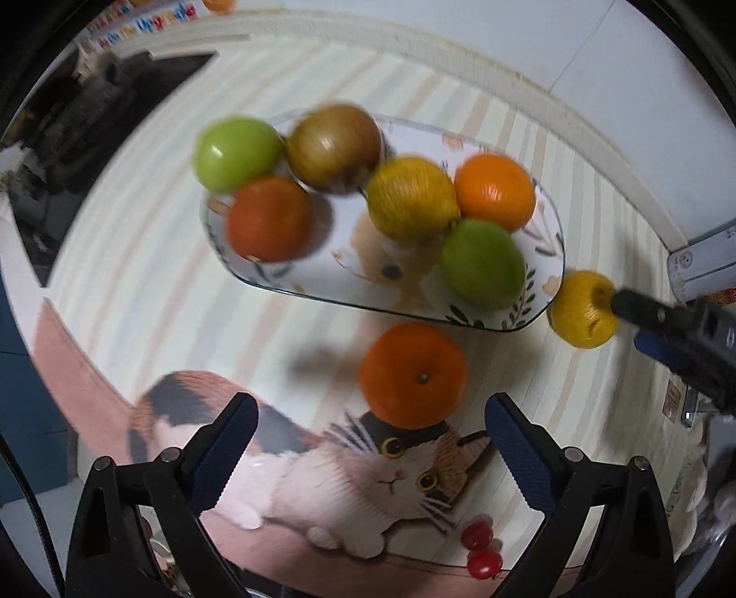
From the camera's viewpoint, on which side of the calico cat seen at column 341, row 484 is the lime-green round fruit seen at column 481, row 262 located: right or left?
Right.

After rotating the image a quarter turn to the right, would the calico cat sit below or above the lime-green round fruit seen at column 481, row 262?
Above.

